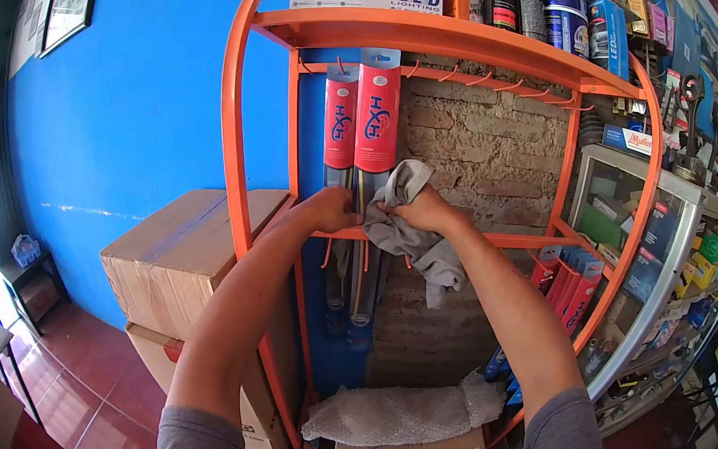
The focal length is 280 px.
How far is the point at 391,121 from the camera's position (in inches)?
17.06

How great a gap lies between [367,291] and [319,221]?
0.275m

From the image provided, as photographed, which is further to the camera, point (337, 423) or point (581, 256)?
point (337, 423)

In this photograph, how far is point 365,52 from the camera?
387 mm

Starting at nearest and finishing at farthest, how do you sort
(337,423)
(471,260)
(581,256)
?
(471,260)
(581,256)
(337,423)

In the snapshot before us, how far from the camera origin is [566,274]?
46.4 centimetres

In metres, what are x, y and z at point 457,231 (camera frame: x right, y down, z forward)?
(0.137, 0.011, 0.378)

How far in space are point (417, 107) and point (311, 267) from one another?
46.3 cm

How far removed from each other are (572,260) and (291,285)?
2.316 ft

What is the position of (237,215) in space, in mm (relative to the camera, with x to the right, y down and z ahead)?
(-156, -11, 341)

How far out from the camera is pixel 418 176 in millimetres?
431

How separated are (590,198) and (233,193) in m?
0.810

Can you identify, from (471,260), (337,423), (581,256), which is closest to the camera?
(471,260)

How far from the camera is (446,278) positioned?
391 millimetres

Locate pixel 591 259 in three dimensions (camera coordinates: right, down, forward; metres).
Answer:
(0.478, 0.076, 0.430)

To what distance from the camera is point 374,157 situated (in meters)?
0.457

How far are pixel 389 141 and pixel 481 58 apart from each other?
0.957 ft

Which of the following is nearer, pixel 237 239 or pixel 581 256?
pixel 237 239

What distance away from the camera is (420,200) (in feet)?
1.439

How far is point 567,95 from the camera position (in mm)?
508

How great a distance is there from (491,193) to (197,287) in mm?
650

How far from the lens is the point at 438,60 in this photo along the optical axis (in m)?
0.527

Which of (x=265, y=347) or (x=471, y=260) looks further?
(x=265, y=347)
